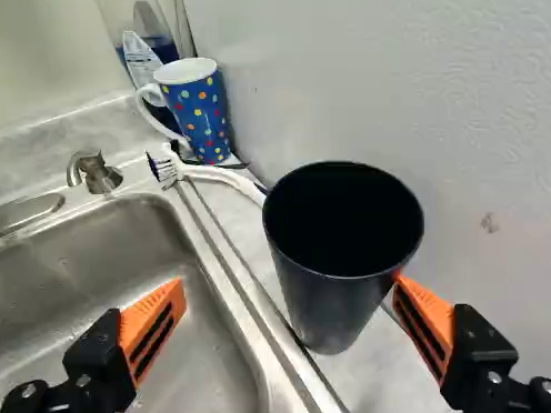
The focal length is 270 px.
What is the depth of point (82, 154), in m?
0.40
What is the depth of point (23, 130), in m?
0.41
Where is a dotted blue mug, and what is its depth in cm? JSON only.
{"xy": [190, 87], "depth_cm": 35.5}
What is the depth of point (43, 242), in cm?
39.8
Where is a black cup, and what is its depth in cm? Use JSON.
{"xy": [362, 222], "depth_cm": 19.0}
